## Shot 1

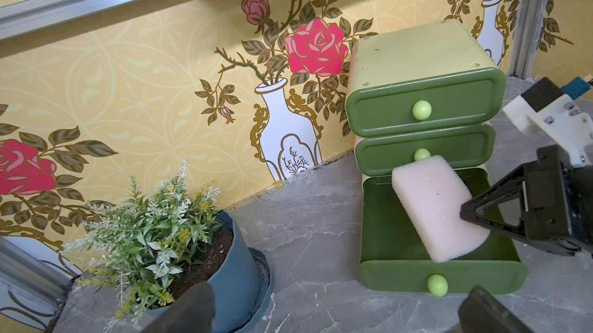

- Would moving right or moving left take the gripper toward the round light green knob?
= right
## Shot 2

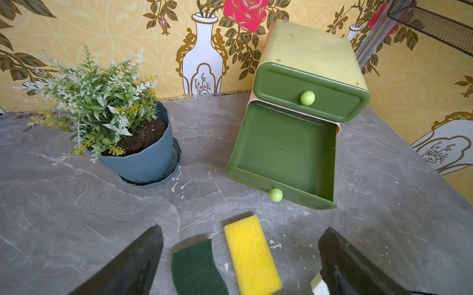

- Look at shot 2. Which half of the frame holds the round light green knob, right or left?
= right
